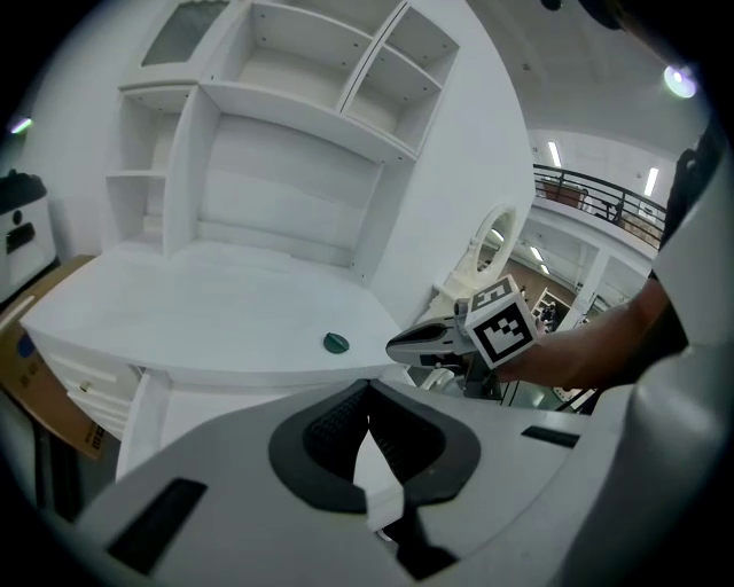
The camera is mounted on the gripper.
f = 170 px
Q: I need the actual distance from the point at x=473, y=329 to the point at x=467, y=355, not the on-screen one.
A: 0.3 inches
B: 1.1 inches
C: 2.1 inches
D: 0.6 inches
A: C
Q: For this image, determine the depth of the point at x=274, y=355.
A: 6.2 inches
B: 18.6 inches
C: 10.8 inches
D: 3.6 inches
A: C
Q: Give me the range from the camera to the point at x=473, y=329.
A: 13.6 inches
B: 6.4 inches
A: B
